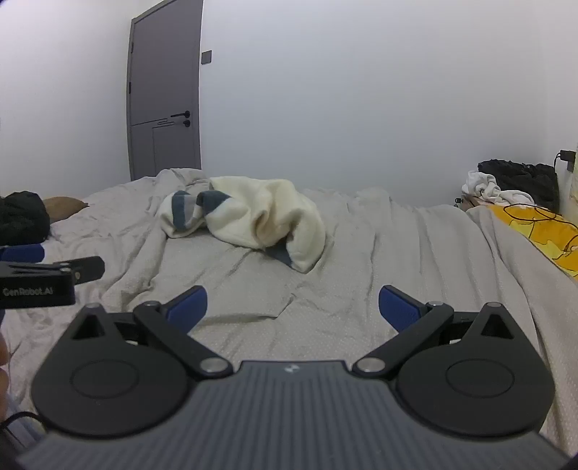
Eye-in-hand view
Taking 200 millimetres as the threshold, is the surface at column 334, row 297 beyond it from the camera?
yes
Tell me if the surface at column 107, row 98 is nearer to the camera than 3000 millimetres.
yes
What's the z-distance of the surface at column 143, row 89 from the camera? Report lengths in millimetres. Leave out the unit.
1624
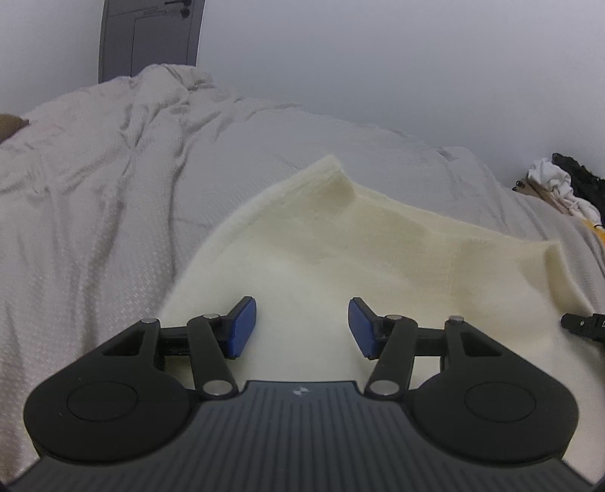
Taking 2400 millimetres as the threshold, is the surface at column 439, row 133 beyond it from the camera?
no
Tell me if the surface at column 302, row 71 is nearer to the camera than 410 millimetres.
no
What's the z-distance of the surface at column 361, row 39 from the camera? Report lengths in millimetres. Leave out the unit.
847
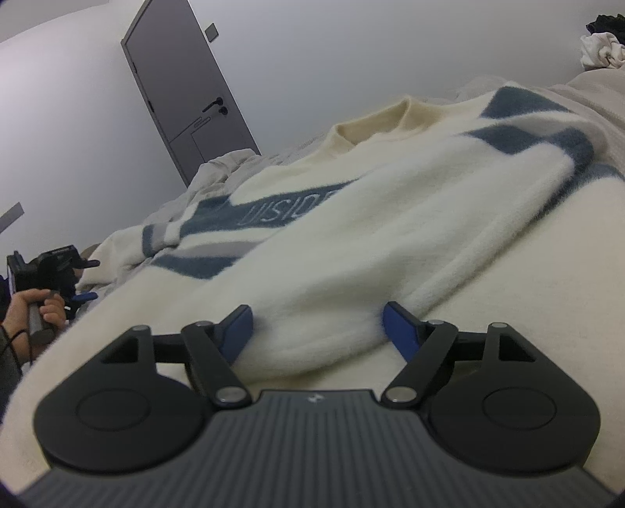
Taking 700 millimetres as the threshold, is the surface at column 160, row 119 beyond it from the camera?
yes
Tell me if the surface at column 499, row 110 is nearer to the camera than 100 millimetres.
no
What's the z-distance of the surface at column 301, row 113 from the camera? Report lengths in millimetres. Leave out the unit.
1244
